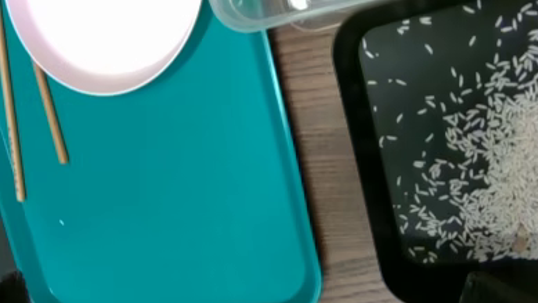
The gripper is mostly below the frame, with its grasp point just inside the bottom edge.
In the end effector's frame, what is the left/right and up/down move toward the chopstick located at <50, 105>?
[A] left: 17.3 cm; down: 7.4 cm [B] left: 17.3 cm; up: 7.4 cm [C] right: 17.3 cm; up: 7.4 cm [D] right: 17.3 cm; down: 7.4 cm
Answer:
A
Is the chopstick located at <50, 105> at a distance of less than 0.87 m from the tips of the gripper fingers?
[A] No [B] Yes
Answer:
B
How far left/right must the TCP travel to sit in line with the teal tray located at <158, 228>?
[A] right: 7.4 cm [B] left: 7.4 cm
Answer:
B
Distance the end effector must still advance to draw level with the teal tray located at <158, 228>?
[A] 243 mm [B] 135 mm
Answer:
A
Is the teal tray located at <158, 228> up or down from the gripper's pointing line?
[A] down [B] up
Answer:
A
